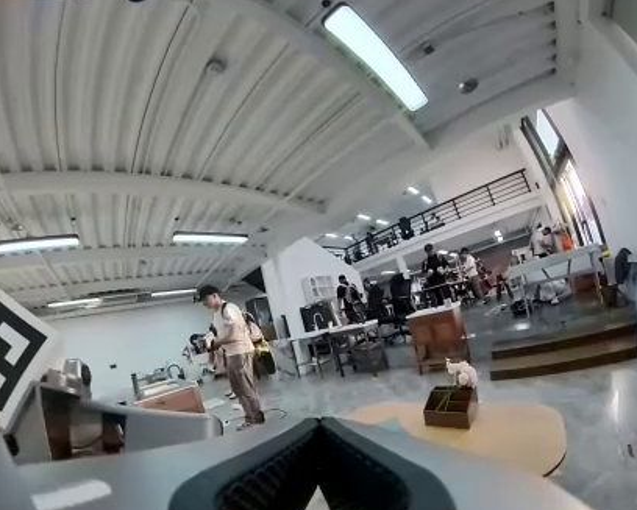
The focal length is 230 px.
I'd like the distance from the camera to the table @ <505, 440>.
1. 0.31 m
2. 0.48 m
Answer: 2
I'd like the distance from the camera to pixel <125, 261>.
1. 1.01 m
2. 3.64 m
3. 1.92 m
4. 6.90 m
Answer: 2
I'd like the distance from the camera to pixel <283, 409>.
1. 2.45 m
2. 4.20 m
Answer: 1
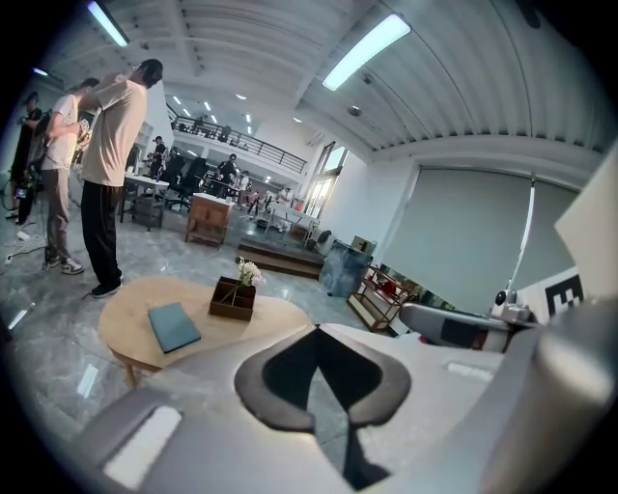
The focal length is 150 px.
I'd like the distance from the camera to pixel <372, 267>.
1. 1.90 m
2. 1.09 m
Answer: 1
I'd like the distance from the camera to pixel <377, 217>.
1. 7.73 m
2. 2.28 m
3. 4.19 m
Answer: 2
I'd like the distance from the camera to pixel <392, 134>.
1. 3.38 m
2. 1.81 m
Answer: 2
